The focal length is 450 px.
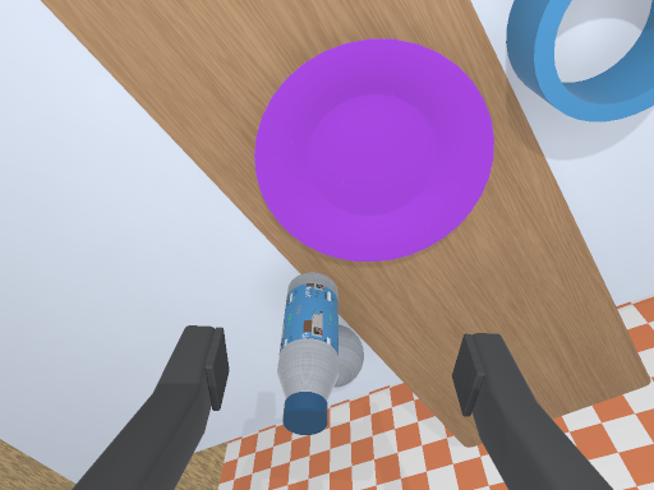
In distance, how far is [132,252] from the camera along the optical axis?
38.3 centimetres

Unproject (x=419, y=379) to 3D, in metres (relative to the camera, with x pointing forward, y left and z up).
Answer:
(0.471, -0.098, -0.143)

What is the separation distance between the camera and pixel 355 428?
788 millimetres

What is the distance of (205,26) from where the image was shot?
28.1 cm

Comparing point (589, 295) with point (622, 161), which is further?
point (589, 295)

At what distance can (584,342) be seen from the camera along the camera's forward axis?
1.434 ft

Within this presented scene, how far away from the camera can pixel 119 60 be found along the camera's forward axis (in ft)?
0.963

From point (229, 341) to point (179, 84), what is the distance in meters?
0.249

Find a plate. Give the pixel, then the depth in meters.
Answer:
[374, 149], 0.322 meters

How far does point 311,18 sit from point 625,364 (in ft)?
1.464

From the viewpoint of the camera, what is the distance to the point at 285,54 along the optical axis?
29.0 cm

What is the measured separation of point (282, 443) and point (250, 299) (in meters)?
0.545

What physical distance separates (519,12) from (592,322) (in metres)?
0.298

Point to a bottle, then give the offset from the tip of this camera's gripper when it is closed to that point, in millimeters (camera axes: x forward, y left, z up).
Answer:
(309, 352), offset (189, 17, -46)

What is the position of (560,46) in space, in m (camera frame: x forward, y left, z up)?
(0.287, -0.150, 0.128)

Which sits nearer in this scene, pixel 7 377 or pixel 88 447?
pixel 7 377

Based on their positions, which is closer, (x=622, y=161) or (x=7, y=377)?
(x=622, y=161)

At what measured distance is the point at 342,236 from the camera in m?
0.356

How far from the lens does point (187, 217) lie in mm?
363
